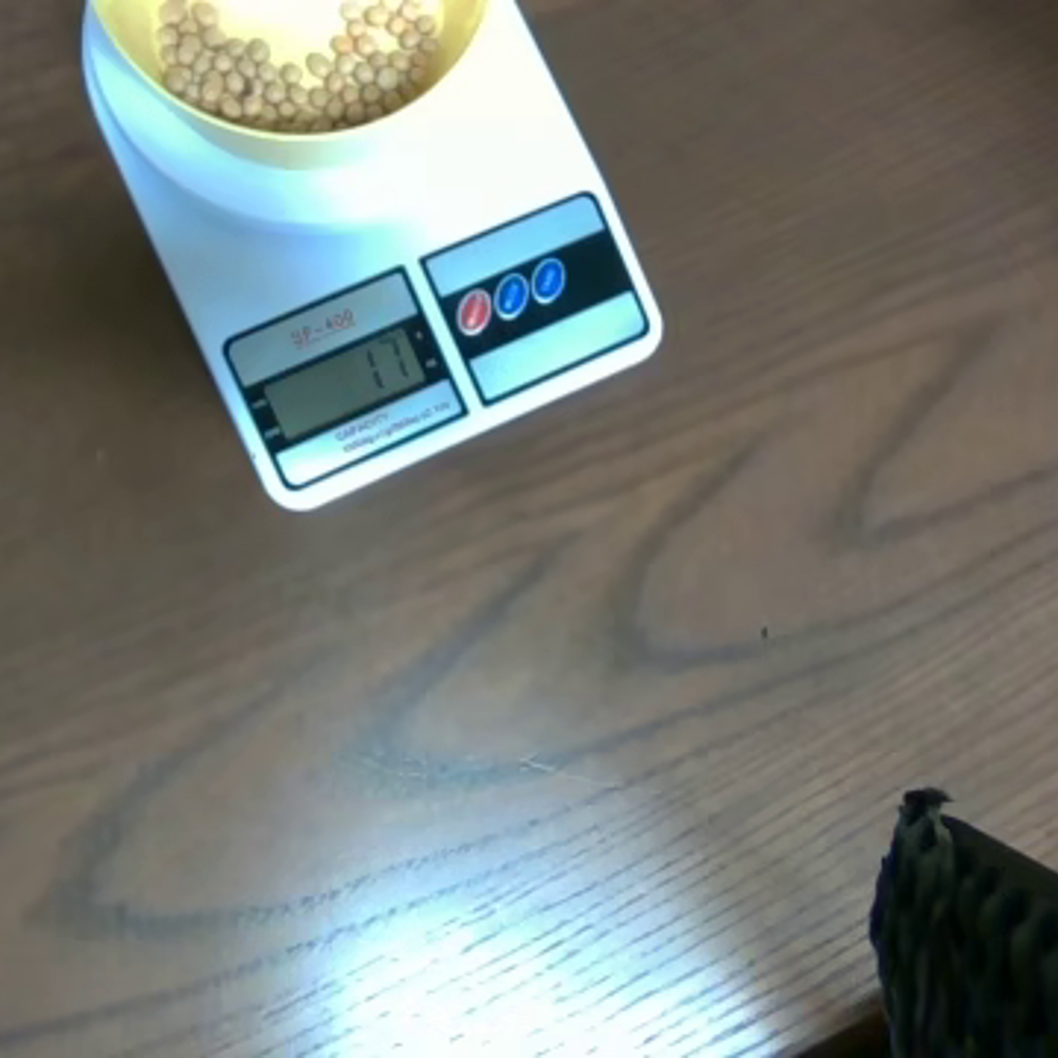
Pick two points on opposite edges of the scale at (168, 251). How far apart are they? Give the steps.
Real size ≈ 15.2 cm
Edge pixels: (164, 272), (560, 92)
Apparent size = √((560 - 164)² + (272 - 92)²) = 435 px
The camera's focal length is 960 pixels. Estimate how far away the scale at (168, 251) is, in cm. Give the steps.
Distance = focal length × real size / apparent size = 960 × 15.2 / 435 = 33.5 cm
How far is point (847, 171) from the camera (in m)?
0.37
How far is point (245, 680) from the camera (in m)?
0.33
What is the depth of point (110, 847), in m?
0.32
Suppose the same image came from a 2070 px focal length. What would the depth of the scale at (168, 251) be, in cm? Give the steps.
Distance = focal length × real size / apparent size = 2070 × 15.2 / 435 = 72.3 cm
